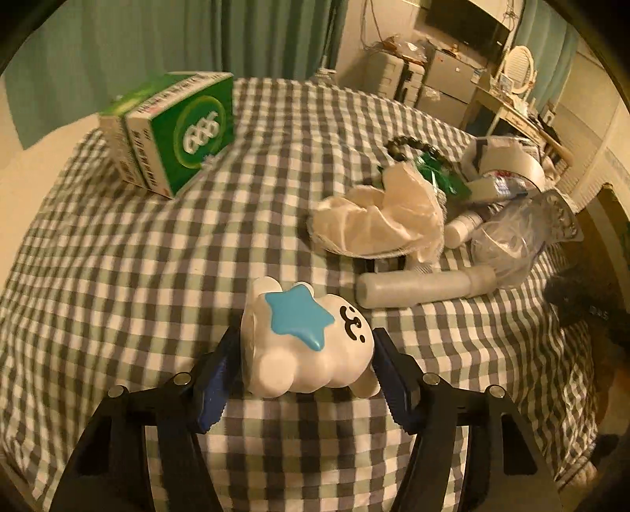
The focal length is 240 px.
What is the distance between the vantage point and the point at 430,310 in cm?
14.2

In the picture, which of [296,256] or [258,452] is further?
[296,256]

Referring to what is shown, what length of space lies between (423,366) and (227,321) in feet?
0.370

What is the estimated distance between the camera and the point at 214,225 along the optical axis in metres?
0.150

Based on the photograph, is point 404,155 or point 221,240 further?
point 404,155

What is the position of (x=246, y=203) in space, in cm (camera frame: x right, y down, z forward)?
(-4.1, -4.6, 16.2)

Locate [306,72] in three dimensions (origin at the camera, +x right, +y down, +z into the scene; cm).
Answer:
(1.3, -144.8, 135.6)

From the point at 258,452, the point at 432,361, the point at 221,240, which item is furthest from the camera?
the point at 221,240

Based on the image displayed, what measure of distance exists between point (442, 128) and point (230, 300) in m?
0.357

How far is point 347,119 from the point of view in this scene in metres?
0.232

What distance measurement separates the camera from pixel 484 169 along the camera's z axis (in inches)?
7.25

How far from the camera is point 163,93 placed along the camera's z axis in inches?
4.49

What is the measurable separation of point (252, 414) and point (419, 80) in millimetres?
1670

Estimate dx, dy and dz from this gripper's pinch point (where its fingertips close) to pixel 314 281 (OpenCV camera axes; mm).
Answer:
(6, -28, 11)

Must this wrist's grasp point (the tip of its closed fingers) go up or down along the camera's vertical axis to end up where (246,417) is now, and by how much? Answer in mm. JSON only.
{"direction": "down", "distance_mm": 37}

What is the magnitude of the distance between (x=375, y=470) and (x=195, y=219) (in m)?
0.187

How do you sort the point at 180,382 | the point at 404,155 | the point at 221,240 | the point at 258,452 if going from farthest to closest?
the point at 404,155
the point at 221,240
the point at 258,452
the point at 180,382

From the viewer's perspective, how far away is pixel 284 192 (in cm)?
17.2

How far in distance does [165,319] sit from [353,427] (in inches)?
4.57

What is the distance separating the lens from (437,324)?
137 millimetres

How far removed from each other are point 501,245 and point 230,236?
0.678 feet

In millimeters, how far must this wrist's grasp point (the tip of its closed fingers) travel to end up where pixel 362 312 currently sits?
35

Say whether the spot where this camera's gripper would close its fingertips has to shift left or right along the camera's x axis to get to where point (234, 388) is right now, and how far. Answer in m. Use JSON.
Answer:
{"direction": "left", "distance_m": 0.035}

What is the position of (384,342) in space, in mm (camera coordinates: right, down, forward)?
(33, 31, 95)

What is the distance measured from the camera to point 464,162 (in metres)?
0.226

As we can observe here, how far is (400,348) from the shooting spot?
12.6 cm
